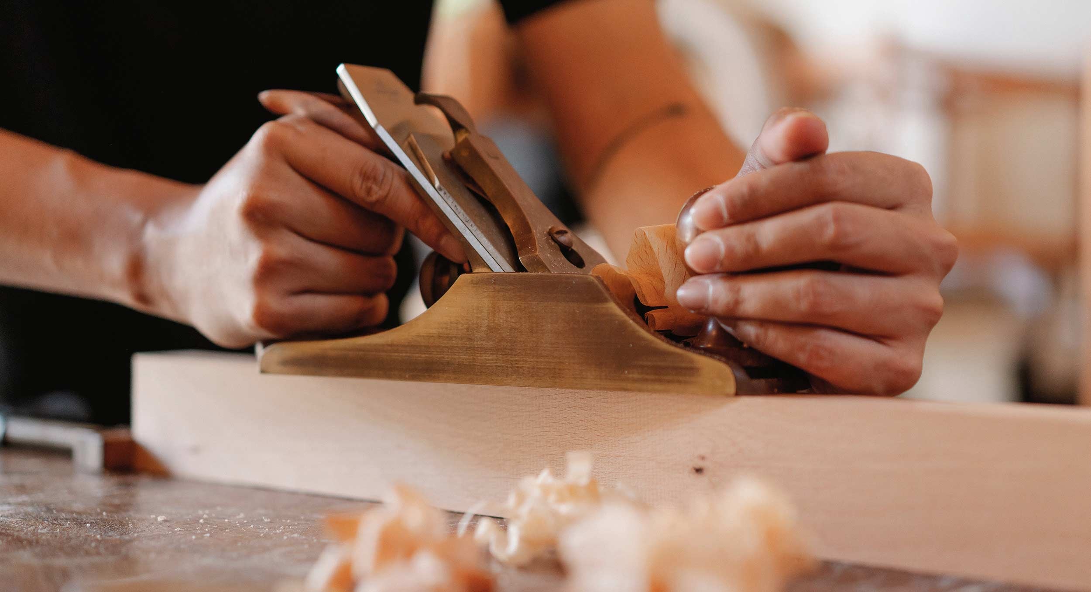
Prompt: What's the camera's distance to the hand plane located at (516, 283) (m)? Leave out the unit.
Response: 0.399

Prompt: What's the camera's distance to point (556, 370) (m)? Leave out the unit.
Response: 0.393

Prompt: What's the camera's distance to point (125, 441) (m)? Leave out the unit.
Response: 0.524

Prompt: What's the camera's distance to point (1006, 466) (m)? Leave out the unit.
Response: 0.336

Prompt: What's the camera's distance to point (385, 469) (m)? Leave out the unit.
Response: 0.445

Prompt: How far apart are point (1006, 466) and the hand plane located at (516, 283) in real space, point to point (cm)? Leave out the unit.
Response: 16.4

